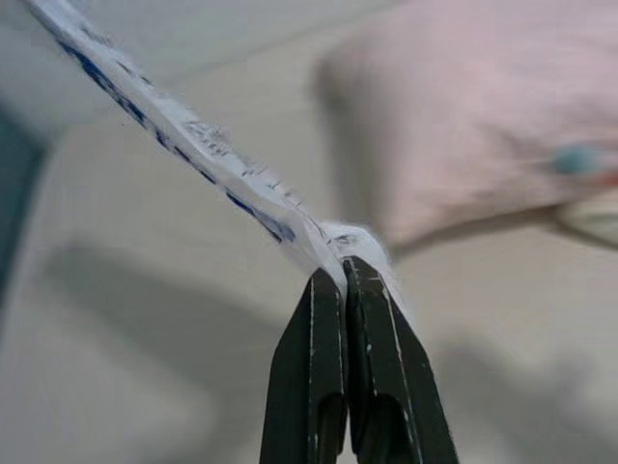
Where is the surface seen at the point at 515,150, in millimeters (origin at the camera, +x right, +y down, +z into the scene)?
(160, -64, 313)

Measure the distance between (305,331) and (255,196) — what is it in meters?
0.047

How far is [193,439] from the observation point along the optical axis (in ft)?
1.225

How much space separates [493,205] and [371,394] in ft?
1.067

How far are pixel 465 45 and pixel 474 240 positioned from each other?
189 millimetres

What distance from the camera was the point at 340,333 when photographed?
7.5 centimetres

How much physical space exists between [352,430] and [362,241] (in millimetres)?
70

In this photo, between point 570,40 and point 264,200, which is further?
point 570,40

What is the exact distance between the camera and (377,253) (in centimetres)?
14.3

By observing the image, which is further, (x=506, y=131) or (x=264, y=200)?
(x=506, y=131)

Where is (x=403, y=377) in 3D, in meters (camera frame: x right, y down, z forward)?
(0.015, 0.025, 0.067)

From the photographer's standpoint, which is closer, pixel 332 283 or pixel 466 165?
pixel 332 283

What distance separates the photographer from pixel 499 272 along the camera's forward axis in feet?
1.282

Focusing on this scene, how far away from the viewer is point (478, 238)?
1.353 feet

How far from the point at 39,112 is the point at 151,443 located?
75.2cm

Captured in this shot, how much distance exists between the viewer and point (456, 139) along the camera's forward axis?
1.041ft

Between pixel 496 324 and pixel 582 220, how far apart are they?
139 millimetres

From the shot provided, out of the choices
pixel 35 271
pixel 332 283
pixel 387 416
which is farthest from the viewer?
pixel 35 271

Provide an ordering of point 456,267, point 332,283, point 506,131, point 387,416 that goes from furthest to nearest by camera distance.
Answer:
point 456,267 → point 506,131 → point 332,283 → point 387,416

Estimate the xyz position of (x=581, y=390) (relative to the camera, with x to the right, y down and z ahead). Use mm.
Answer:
(223, 133, 326)

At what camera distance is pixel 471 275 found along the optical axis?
0.396 m

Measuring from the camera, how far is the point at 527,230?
0.405 m

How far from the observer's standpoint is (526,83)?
1.030ft
